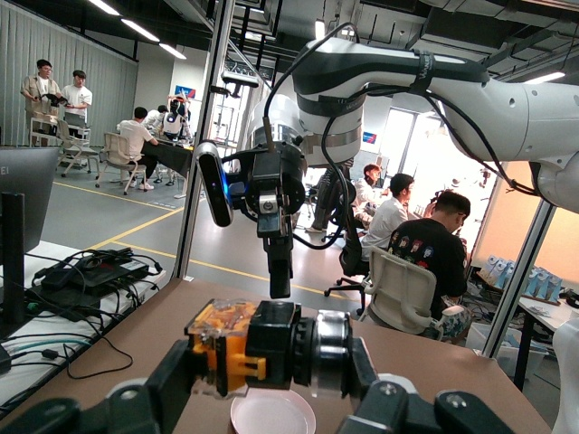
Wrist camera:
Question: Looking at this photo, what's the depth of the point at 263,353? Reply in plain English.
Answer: The camera is 13.3 cm from the point at 263,353.

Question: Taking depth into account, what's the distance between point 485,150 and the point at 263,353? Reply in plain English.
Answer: Roughly 45.1 cm in a straight line.

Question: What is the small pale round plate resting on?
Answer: The plate is resting on the brown tabletop.

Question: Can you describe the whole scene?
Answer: This is a busy indoor workspace with a grey floor marked by yellow lines. A large white and black robotic arm hangs over a brown surface in front, while several people sit or stand further back. Long lights run across the dark ceiling.

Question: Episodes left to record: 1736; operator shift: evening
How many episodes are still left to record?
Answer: 1736 episodes

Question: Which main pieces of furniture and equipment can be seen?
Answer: There are robot arms, desks, chairs, a dark monitor and many black cables.

